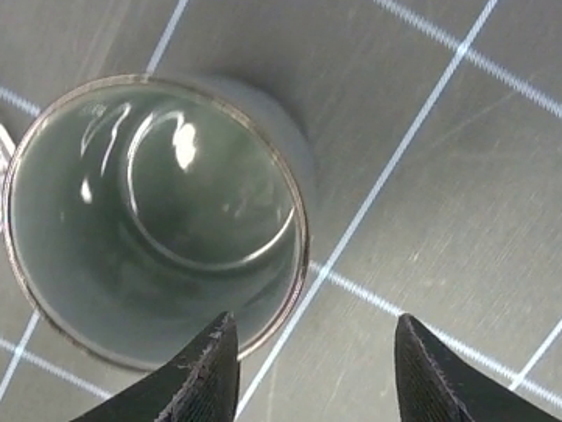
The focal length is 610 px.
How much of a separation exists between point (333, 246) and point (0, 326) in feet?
0.528

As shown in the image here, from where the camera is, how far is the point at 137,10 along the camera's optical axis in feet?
0.824

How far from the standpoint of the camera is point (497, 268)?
260 millimetres

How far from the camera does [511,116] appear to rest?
9.61 inches

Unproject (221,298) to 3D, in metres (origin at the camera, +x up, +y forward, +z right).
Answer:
(-0.036, 0.253, -0.024)

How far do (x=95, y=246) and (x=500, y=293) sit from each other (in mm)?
169

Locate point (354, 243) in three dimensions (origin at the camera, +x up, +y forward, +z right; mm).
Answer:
(-14, 264, 32)

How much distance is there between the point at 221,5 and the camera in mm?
247

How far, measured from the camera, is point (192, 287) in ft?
0.843

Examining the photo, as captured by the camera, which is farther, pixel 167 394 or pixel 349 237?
pixel 349 237

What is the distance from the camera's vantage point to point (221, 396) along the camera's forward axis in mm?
124

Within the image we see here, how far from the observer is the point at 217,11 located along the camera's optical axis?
248mm

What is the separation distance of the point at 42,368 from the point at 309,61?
0.622 feet

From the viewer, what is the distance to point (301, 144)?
250 millimetres

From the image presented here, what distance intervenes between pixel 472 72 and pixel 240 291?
0.424ft

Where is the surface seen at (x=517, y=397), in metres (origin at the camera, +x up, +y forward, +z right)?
(-0.029, 0.091, 0.037)

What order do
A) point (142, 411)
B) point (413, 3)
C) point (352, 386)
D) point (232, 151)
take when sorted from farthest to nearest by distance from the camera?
point (352, 386)
point (232, 151)
point (413, 3)
point (142, 411)

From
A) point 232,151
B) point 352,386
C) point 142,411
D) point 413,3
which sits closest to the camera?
point 142,411

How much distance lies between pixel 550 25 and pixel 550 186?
0.064m

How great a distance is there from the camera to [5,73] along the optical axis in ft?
0.863

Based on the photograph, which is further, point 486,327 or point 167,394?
point 486,327

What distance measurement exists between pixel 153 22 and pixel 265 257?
105 millimetres

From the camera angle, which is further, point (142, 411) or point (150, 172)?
point (150, 172)
